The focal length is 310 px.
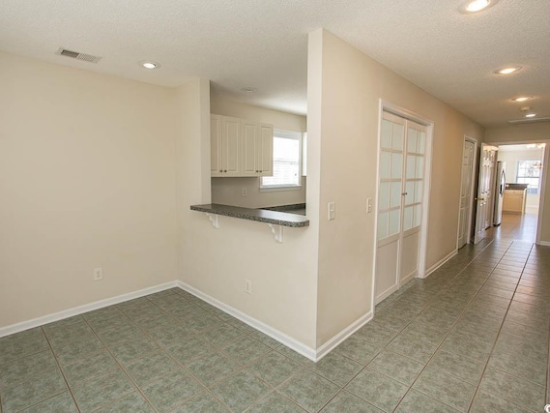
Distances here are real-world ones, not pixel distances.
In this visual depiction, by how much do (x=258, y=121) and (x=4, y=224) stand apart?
125 inches

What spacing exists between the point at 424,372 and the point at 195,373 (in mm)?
1617

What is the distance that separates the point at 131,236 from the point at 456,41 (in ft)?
11.4

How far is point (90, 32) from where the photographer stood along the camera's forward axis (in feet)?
7.08

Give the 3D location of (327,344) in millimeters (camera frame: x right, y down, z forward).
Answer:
(410, 1089, 2427)

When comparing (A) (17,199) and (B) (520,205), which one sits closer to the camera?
(A) (17,199)

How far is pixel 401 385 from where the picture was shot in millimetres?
2056

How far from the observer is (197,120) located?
3311 millimetres

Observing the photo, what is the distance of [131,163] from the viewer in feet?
10.8

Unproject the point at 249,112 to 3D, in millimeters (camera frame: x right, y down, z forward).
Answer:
(-365, -1352, 4431)

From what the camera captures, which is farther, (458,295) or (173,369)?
(458,295)

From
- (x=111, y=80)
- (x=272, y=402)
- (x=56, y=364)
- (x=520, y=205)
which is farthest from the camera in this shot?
(x=520, y=205)

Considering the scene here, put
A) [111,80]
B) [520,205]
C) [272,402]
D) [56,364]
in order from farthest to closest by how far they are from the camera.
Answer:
[520,205]
[111,80]
[56,364]
[272,402]

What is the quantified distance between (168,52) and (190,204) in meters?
1.56

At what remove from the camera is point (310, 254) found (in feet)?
7.52

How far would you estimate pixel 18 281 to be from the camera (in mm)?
2704

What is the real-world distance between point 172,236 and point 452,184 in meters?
4.19

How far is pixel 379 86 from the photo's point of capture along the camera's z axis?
2768mm

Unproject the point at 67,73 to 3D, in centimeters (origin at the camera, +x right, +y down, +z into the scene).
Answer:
(-191, -122, 281)

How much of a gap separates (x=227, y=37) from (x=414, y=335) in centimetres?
285

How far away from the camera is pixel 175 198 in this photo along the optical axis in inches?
146

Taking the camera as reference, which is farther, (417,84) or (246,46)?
(417,84)

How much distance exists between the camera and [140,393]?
197cm
